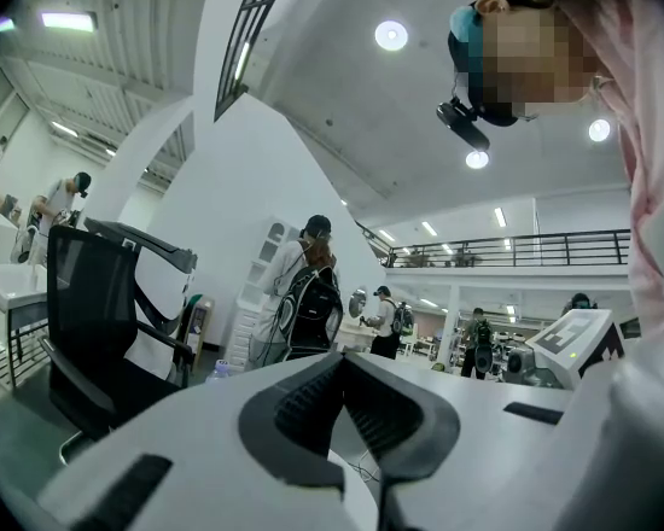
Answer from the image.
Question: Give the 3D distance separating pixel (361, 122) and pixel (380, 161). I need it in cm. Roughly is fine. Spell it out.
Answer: one hundred forty-five centimetres

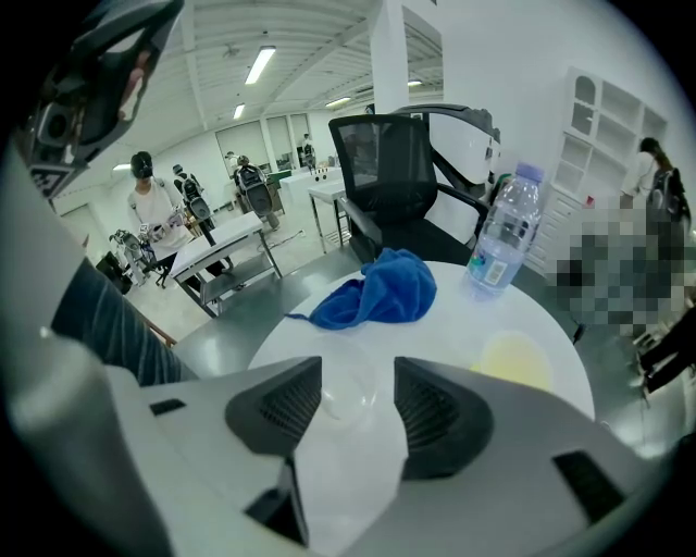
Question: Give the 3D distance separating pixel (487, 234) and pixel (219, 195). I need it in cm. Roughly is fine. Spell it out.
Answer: six hundred forty-nine centimetres

